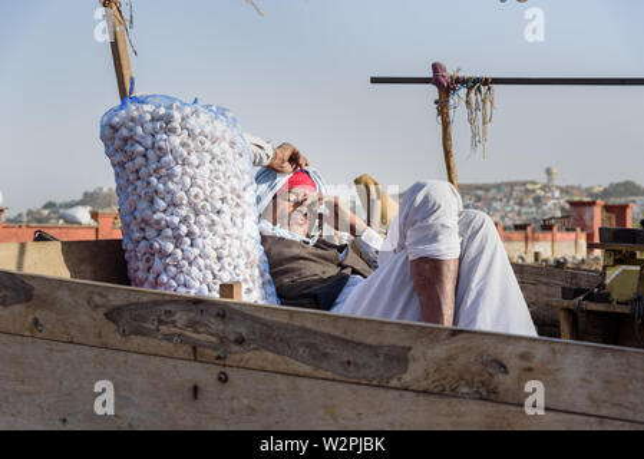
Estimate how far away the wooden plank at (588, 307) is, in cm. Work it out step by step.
Edge pixels: (546, 304), (630, 307)
Physical span ≈ 32.2 cm
Span in the image = √((630 − 546)² + (307 − 304)²) = 84 px
Focal length ≈ 590 px
Depth = focal length × physical span / span in the image = 590 × 32.2 / 84 = 226.2 cm
